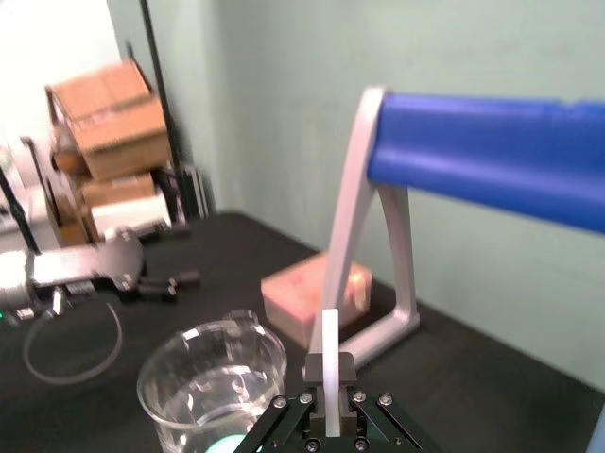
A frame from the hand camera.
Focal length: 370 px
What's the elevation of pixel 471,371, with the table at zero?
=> 0.000 m
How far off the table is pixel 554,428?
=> 0.000 m
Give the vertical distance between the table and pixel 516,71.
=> 0.272 m
